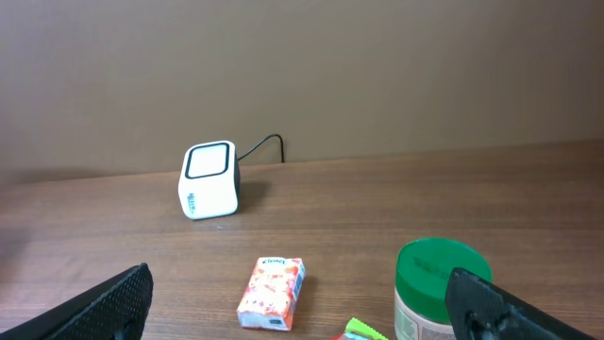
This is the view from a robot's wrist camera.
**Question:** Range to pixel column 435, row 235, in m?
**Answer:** 0.384 m

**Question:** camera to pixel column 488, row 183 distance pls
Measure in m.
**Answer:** 0.471 m

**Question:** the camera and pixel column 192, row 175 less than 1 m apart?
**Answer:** yes

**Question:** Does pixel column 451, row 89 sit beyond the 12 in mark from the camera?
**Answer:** yes

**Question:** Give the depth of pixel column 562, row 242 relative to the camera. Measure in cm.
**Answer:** 34.4 cm

